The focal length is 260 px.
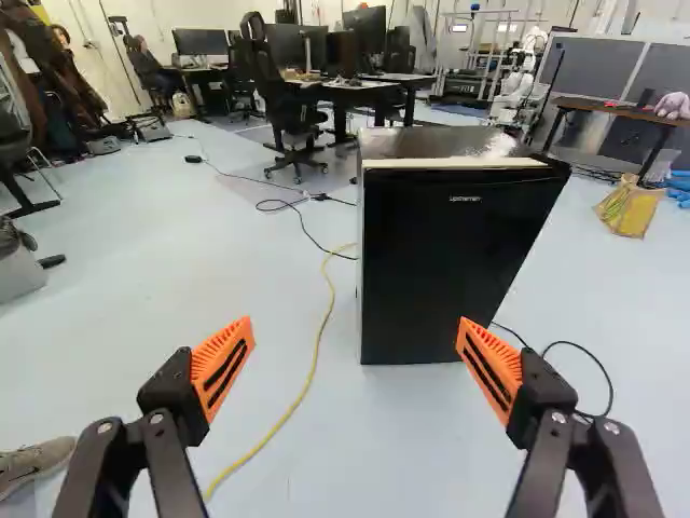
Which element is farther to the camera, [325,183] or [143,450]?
[325,183]

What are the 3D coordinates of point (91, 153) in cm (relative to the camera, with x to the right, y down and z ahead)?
(-348.7, -152.5, 328.4)

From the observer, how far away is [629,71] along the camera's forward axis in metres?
2.32

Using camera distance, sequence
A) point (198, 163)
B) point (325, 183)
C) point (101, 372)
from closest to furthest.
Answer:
point (101, 372)
point (325, 183)
point (198, 163)

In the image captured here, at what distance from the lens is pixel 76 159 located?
321.4 cm

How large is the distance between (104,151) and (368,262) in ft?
14.92

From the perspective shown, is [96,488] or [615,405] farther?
[615,405]

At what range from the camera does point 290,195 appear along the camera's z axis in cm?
231.2

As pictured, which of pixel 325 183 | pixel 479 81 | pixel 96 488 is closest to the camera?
pixel 96 488

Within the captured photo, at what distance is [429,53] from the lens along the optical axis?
5857 mm

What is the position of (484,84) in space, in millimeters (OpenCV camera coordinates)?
(2479, -3559, 4893)

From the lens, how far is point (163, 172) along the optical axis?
9.123 ft

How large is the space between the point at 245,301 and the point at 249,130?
154.56 inches

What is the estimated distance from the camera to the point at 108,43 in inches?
163.56

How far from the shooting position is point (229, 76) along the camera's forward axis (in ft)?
13.56

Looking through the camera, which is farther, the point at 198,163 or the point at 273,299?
the point at 198,163

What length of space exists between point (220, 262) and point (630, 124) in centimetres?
388.8

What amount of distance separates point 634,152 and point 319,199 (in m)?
3.16

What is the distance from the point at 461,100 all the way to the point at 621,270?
17.029 ft

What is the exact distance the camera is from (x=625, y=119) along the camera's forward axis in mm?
2447

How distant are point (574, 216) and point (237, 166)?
3.29m

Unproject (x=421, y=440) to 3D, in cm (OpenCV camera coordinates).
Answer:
(21.7, 57.1, 85.3)

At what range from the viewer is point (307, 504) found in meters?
0.73
